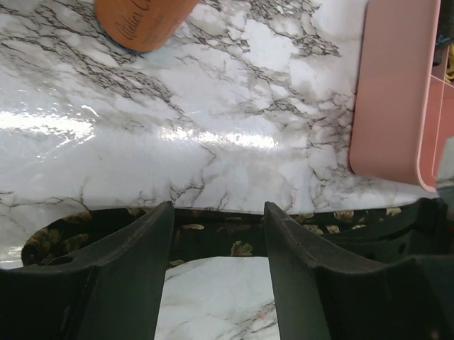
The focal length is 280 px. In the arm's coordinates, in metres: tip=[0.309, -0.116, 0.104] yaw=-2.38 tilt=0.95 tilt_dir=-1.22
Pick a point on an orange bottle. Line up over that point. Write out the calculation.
Orange bottle: pixel (140, 25)
Spot straight below the gripper: (168, 193)
Gap right in the picture ~ -0.032 m
Gap up in the picture ~ 0.104 m
Picture right, in the arm's axes = (cos(yaw), sin(yaw)) = (cos(-2.38), sin(-2.38)) = (-0.724, -0.690)
Picture up, in the arm's axes = (-sin(yaw), cos(yaw)) = (0.690, -0.724)
Move = gap right * picture right + gap up * picture up = -0.032 * (-0.724, -0.690) + 0.104 * (0.690, -0.724) = (0.095, -0.053) m
Goal = tip + move = (0.309, -0.116) + (0.095, -0.053) = (0.404, -0.169) m
Distance to move = sqrt(0.095**2 + (-0.053)**2) = 0.109 m
Lined up to begin with (within 0.02 m)? 0.109 >= 0.02, so no
